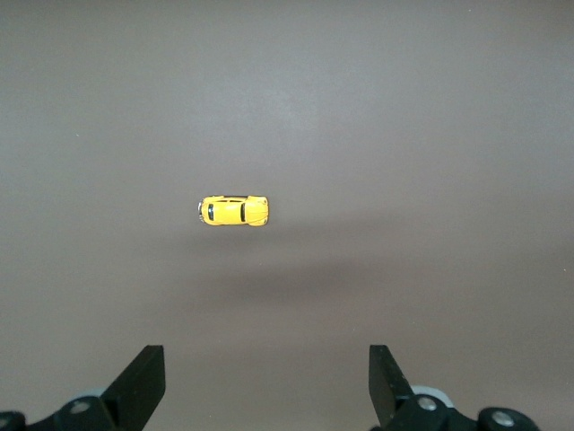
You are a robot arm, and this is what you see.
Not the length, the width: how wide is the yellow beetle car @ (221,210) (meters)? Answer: 0.045 m wide.
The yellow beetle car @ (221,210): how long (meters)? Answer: It's 0.110 m long.
